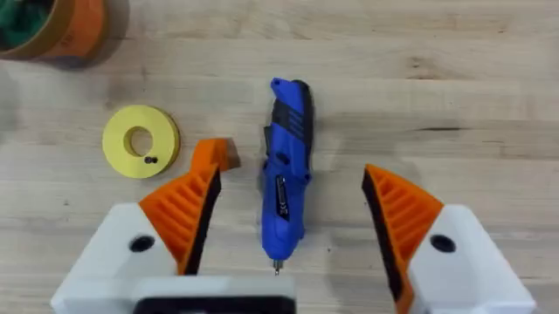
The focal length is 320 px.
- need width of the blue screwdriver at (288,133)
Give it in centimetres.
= 5.2
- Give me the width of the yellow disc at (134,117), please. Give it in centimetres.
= 9.2
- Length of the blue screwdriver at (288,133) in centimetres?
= 19.8
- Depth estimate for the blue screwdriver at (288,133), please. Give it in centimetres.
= 34.8
